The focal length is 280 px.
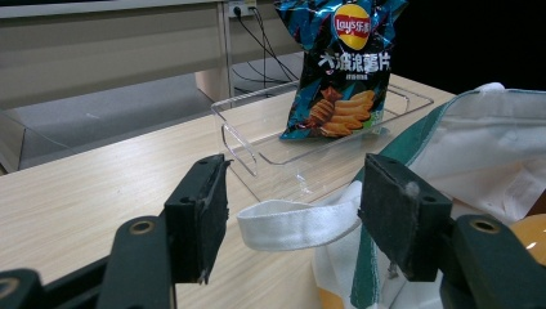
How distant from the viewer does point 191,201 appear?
7.1 centimetres

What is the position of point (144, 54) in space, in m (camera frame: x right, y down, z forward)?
(-0.616, -0.481, 1.342)

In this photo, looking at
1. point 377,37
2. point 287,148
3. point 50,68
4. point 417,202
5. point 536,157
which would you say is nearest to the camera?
point 417,202

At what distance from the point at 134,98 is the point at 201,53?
787mm

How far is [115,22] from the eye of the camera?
120.8 centimetres

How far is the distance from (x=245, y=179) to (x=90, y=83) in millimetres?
1255

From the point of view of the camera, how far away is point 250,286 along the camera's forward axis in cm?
24.7

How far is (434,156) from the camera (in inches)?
10.74

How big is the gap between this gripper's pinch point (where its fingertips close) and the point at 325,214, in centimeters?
6.4

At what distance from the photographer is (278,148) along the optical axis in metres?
0.419

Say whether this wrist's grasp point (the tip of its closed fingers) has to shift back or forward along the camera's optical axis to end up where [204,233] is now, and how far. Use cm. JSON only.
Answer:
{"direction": "back", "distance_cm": 4.0}

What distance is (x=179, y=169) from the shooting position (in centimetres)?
37.6

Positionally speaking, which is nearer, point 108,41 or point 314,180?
point 314,180

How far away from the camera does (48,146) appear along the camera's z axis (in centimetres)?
152.2

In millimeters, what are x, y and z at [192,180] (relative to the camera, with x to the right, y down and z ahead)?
(-24, 8, 82)

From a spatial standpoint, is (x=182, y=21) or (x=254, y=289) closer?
(x=254, y=289)

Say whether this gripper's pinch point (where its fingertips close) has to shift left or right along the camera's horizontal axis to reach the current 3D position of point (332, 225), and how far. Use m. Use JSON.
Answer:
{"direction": "right", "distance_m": 0.026}

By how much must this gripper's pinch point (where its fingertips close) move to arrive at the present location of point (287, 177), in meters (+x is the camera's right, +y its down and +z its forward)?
(0.006, 0.017, 0.187)

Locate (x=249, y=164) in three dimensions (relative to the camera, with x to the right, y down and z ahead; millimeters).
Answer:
(-30, 12, 360)

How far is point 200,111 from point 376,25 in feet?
5.356

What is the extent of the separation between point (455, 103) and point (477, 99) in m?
0.027

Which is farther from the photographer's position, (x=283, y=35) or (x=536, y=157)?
(x=283, y=35)

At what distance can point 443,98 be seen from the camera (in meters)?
0.557

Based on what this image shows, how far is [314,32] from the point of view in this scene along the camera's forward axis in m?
0.331

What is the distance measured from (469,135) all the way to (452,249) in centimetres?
25.0

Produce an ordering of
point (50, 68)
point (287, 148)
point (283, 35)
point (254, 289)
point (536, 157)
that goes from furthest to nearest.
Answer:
point (283, 35), point (50, 68), point (287, 148), point (536, 157), point (254, 289)

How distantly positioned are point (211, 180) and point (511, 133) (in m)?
0.307
